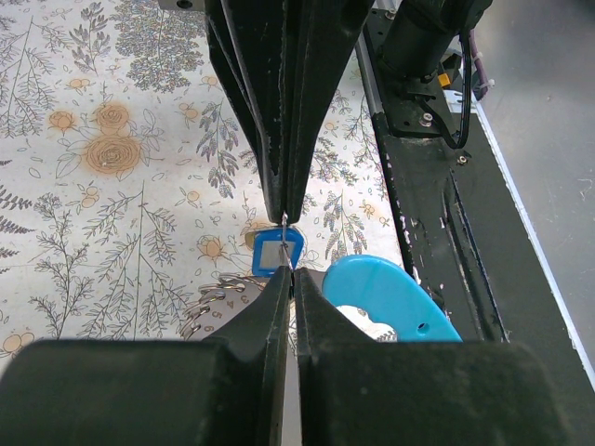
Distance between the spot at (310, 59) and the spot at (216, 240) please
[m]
0.192

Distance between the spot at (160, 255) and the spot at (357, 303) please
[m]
0.161

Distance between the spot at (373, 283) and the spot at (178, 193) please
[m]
0.188

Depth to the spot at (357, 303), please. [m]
0.163

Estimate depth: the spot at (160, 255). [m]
0.261

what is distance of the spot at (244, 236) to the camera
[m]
0.279

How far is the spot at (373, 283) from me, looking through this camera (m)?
0.161

